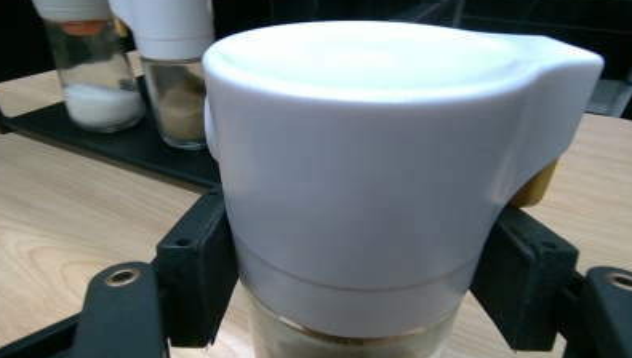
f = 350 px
Need the farther of the point at <532, 238> and the point at <66, 31> from the camera.
Answer:
The point at <66, 31>
Give an estimate of the distance between the point at <66, 31> and the point at <599, 10>.
Answer:
191.8 cm
Is the point at <205, 178> at a shallower depth than the point at <548, 288>?
Answer:
Nope
Find out if the point at <624, 45> is farther than 70 cm from the camera
Answer:
Yep
Would you say the point at <340, 15> sits under 300 cm away from the camera?
Answer:
Yep
